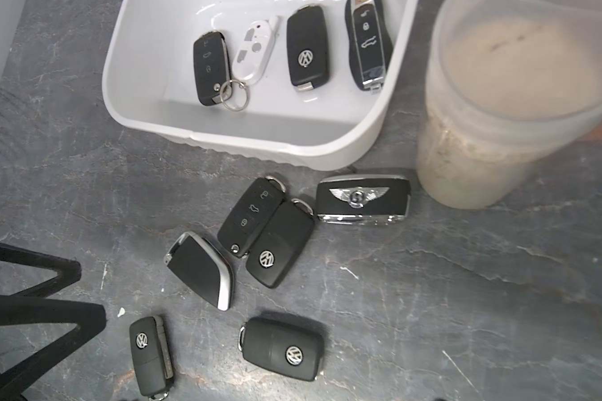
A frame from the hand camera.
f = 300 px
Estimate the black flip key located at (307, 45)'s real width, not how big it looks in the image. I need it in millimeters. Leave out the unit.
35

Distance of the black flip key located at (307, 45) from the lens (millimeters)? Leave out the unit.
247

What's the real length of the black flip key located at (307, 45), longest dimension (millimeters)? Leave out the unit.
68

